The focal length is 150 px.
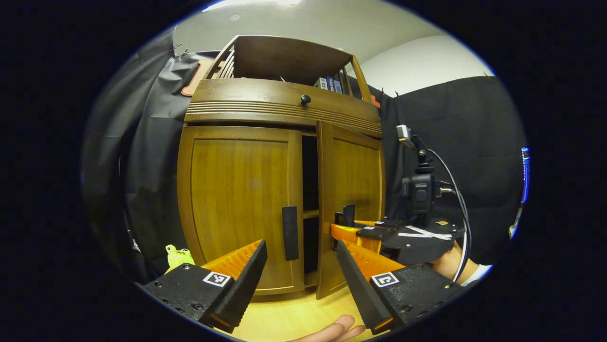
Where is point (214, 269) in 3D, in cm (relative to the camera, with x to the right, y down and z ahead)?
(-6.3, 7.8, 7.4)

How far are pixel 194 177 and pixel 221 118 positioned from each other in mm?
145

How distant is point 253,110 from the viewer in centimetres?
28.4

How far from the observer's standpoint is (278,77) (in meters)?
0.689

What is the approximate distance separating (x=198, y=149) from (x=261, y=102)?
0.173m

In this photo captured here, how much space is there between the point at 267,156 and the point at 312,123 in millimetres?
134

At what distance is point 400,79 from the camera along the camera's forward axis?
1.063 meters

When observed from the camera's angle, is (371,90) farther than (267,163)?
Yes

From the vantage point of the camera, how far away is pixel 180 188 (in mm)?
222

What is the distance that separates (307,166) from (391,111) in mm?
1227

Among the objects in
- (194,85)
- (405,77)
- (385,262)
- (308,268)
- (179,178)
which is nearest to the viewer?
(385,262)

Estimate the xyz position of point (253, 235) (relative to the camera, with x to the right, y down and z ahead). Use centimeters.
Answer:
(-9.7, 14.2, 27.1)

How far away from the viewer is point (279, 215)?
0.294 meters

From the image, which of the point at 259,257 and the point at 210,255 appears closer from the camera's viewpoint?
the point at 259,257

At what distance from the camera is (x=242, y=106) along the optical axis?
27.6 centimetres

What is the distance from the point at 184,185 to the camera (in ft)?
0.743

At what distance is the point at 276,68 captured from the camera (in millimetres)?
613

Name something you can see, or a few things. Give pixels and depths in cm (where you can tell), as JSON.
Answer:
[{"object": "pale tabletop", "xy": [289, 318]}, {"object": "brown wooden shoe cabinet", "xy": [280, 107], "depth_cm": 30.6}]
